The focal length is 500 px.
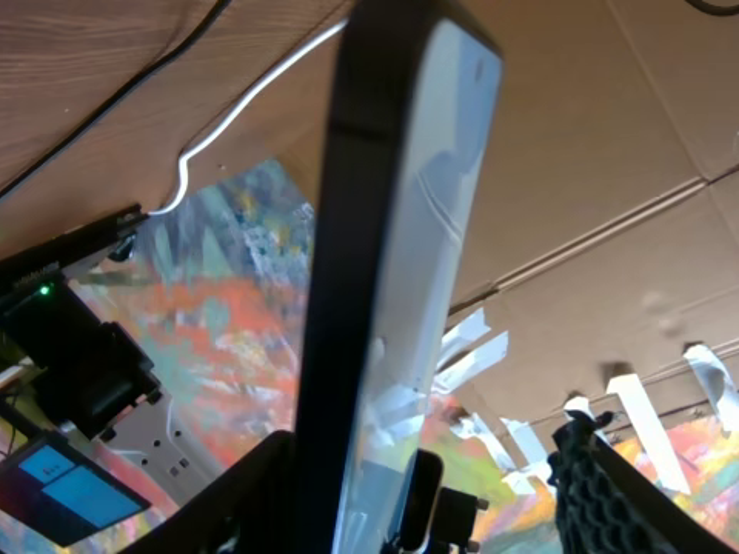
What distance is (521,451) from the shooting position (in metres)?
1.091

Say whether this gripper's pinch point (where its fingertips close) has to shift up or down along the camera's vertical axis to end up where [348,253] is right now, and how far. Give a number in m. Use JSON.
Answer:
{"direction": "up", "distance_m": 0.036}

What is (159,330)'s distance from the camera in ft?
4.249

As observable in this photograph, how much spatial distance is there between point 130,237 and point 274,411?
2.686 feet

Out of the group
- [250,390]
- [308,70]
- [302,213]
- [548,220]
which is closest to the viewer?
[308,70]

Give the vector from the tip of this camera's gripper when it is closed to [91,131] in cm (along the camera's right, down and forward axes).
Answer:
(-18.3, -12.6, 23.6)

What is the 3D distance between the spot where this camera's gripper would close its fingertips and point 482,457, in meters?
1.137

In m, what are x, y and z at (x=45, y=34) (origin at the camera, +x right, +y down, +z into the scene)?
(-0.134, -0.101, 0.219)

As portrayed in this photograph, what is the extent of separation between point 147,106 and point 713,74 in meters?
0.741

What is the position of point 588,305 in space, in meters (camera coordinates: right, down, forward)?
(0.404, 0.053, 0.889)

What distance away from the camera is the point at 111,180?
44.7 cm

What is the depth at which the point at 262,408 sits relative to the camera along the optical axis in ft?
4.311

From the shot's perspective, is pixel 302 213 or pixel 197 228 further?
pixel 197 228

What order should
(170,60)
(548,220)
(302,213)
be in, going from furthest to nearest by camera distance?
(302,213), (548,220), (170,60)

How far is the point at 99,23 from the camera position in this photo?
0.234 m

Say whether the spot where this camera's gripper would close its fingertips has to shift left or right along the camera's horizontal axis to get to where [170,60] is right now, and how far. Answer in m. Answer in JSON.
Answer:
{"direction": "left", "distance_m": 0.122}

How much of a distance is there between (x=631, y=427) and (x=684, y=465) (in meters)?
0.140

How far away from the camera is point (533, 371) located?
99.0 centimetres

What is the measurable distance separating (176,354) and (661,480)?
46.16 inches

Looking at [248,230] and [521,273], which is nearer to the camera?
[521,273]

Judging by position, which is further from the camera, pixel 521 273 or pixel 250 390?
pixel 250 390

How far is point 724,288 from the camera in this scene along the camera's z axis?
79.2 cm

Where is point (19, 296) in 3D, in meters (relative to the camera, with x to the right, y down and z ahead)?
(-0.297, 0.016, 0.450)

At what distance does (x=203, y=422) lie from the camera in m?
1.406

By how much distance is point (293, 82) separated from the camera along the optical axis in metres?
0.542

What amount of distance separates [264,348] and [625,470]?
1192 mm

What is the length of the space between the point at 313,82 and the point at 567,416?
817mm
